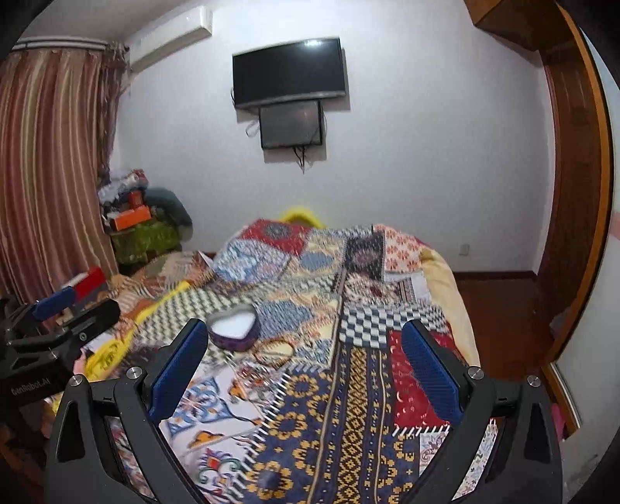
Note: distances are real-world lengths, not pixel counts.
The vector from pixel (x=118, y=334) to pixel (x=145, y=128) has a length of 1.79 m.
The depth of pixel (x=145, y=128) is 1.53 m.
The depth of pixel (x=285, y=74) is 1.18 m.
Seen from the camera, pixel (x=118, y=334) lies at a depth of 0.63 m.
